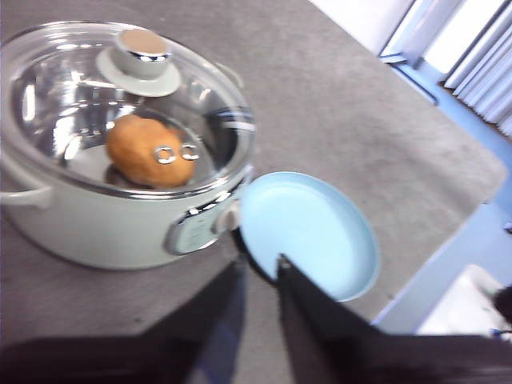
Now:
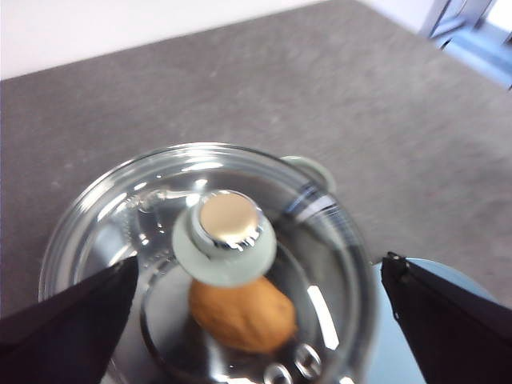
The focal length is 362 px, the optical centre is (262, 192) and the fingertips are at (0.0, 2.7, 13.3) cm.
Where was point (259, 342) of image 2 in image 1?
[159, 171]
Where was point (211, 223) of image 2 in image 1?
[131, 45]
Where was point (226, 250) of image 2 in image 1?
[138, 60]
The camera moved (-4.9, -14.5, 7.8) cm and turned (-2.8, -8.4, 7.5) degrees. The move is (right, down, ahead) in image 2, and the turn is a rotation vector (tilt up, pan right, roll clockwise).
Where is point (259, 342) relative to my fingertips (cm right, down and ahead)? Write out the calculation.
In image 1: (159, 171)
Lens distortion: small
Corrected for the turn = (159, 171) rotated by (2.8, 8.4, -7.5) degrees = (211, 164)
Shift in y = 164 - 342 = -178 px
Pixels from centre = 164 - 192 = -28 px
Depth = (focal length · move down - pixels from centre · move ahead) / shift = (362 · (-14.5) - (-28) · 7.8) / (-178) = (-5249 - (-218.4)) / (-178) = -5030.6 / (-178) = 28.3 cm
Right of the camera = (x - centre x) · depth / focal length = (259 - 262) · 28.3 / 362 = -0.2 cm
Down from the camera = (y - centre y) · depth / focal length = (342 - 192) · 28.3 / 362 = 11.7 cm
From the fingertips = (right, down, depth) - fingertips = (-0.2, 11.7, 28.3) - (0.0, 2.7, 13.3) = (-0.2, 9.0, 15.0) cm
Would the fingertips close on that exact spot? no
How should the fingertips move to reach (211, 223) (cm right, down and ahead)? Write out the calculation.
In image 1: (131, 45)
Lens distortion: small
Corrected for the turn = (131, 45) rotated by (2.8, 8.4, -7.5) degrees = (168, 46)
Shift in y = 46 - 223 = -177 px
Pixels from centre = 46 - 192 = -146 px
Depth = (focal length · move down - pixels from centre · move ahead) / shift = (362 · (-14.5) - (-146) · 7.8) / (-177) = (-5249 - (-1138.8)) / (-177) = -4110.2 / (-177) = 23.2 cm
Right of the camera = (x - centre x) · depth / focal length = (211 - 262) · 23.2 / 362 = -3.3 cm
Down from the camera = (y - centre y) · depth / focal length = (223 - 192) · 23.2 / 362 = 2.0 cm
From the fingertips = (right, down, depth) - fingertips = (-3.3, 2.0, 23.2) - (0.0, 2.7, 13.3) = (-3.3, -0.7, 9.9) cm
Would the fingertips close on that exact spot? no
